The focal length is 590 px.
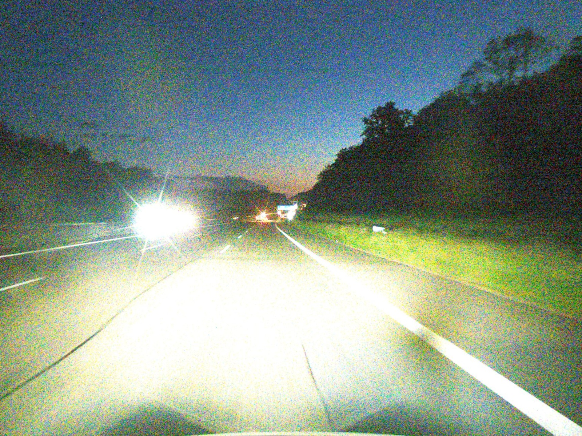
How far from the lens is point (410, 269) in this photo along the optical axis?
18707 mm

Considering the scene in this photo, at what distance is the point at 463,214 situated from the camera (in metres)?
28.9

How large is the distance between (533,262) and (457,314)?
13.2 feet

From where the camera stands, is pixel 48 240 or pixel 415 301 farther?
pixel 48 240

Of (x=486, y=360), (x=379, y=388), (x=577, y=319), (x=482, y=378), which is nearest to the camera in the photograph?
(x=379, y=388)

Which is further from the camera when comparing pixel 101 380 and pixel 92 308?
pixel 92 308

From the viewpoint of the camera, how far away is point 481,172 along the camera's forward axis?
28.7 m

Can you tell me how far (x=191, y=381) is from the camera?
18.1 ft

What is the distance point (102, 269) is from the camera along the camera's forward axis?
1654cm

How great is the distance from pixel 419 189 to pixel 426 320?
30.5 meters

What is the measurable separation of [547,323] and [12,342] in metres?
7.64

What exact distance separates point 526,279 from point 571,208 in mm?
7440

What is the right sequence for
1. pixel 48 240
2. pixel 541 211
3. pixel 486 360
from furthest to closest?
pixel 48 240 → pixel 541 211 → pixel 486 360

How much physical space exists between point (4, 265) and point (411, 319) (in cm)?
1291

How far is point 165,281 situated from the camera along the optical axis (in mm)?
14034

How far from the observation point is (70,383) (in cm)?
533

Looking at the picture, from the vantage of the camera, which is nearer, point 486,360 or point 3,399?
point 3,399

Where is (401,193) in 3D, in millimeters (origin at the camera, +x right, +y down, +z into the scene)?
(8225, -1734, 44139)

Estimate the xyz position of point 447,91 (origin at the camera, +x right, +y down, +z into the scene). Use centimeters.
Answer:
(1740, -1342, 6571)

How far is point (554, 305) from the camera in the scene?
34.7ft

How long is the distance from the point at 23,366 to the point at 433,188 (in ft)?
109

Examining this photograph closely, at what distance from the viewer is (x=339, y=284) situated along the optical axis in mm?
13862

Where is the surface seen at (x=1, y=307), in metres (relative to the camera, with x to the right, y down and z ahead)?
(-4.78, 1.41, 9.56)
